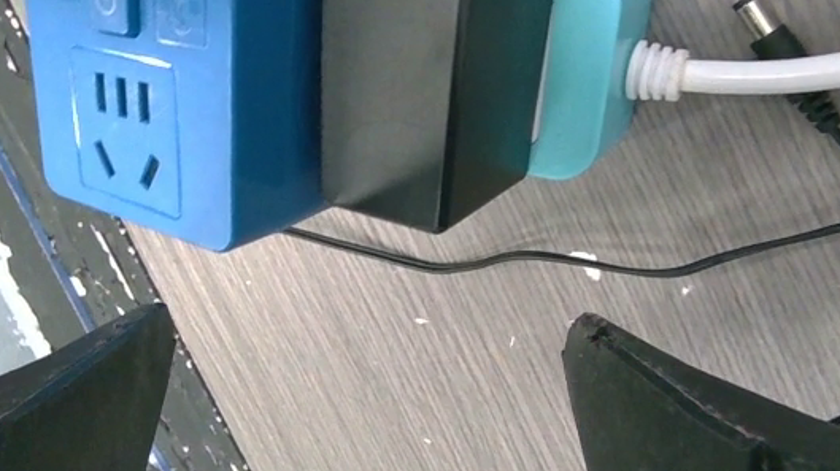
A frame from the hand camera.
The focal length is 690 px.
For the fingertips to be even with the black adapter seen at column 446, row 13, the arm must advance 0.020 metres.
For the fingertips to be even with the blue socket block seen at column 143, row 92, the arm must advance 0.026 metres.
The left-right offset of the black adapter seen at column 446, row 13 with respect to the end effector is 0.014 metres to the right.
